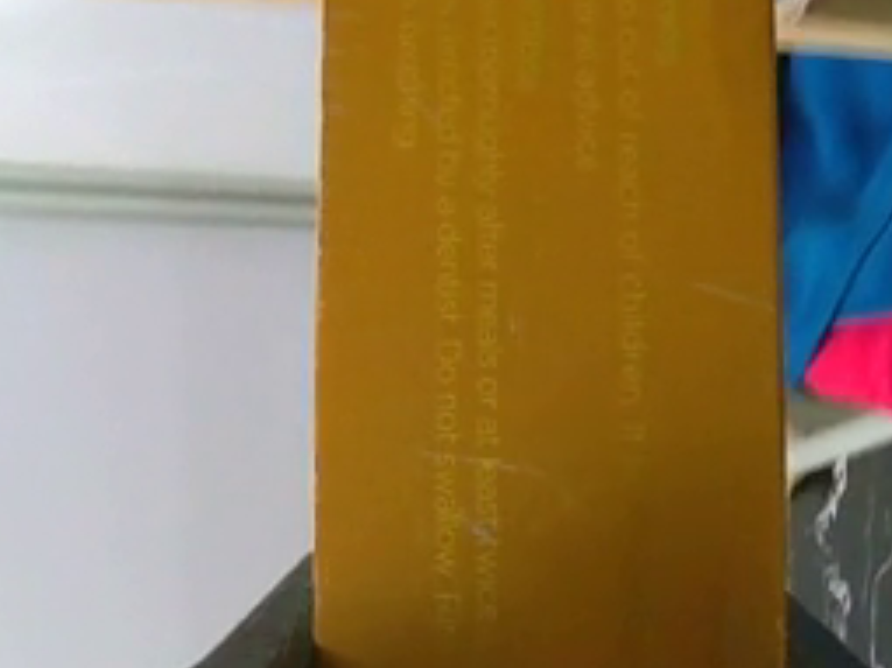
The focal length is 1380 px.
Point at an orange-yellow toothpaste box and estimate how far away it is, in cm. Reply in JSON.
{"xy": [547, 187], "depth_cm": 11.8}
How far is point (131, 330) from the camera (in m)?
1.031
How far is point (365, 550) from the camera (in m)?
0.115
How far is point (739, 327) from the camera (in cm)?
11.8
